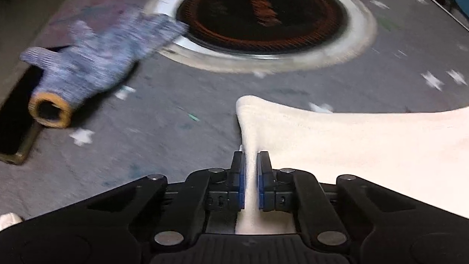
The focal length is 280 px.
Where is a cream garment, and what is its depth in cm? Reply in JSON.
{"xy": [462, 161], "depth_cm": 16.4}
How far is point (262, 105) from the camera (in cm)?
19.8
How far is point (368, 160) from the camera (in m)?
0.17
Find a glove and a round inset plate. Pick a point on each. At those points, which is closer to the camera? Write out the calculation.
Glove: at (89, 67), depth ≈ 22.8 cm
Round inset plate: at (268, 16), depth ≈ 34.5 cm
Compare the depths: 22.8 < 34.5
Closer to the camera: glove
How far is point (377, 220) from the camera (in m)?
0.07
